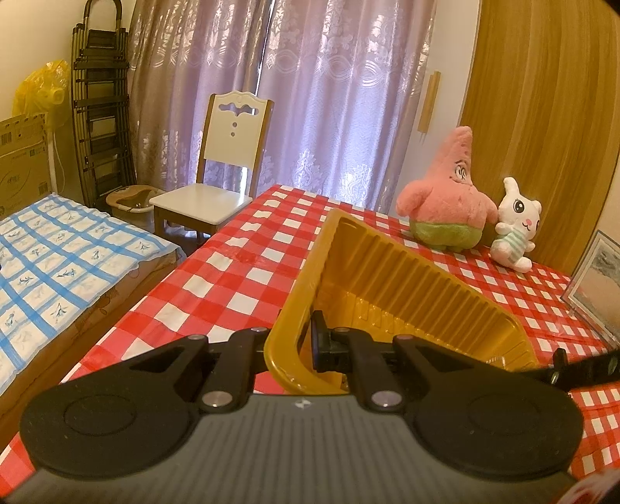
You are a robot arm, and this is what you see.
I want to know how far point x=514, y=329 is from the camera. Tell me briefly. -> Around 26.1 cm.
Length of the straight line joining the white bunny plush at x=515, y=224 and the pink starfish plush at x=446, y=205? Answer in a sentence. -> I get 18.3 cm.
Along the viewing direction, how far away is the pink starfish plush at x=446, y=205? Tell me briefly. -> Looks like 47.0 cm.
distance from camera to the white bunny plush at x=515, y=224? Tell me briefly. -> 47.7 cm or so.
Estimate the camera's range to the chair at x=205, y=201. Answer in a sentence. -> That's 135.0 cm.
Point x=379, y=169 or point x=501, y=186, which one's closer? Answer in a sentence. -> It's point x=501, y=186.
